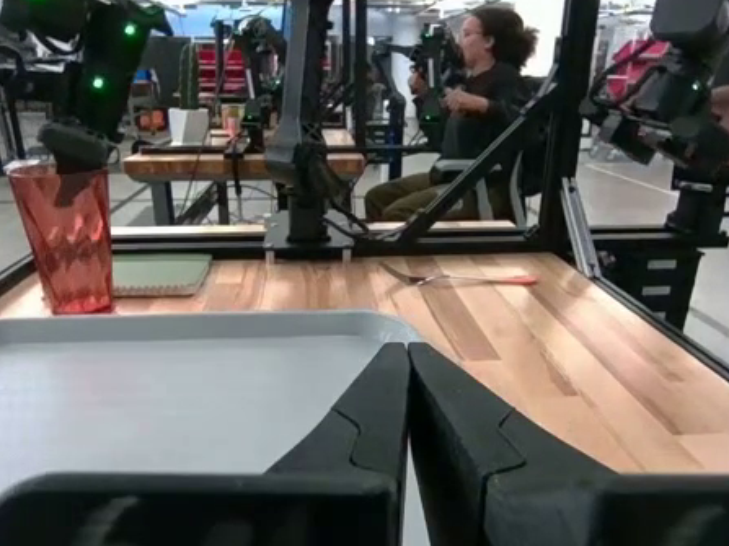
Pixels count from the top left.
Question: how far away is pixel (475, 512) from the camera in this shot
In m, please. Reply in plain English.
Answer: The camera sees pixel (475, 512) at a depth of 0.064 m.

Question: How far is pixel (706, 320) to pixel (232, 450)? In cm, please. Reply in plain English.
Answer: From pixel (706, 320) to pixel (232, 450) it is 264.4 cm.

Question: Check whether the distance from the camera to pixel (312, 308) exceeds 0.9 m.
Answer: No

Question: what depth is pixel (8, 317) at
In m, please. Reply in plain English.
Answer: In this image, the depth of pixel (8, 317) is roughly 0.513 m.

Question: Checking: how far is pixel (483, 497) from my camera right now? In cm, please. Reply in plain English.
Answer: Pixel (483, 497) lies at roughly 6.1 cm from the camera.

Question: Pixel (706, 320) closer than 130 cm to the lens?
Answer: No

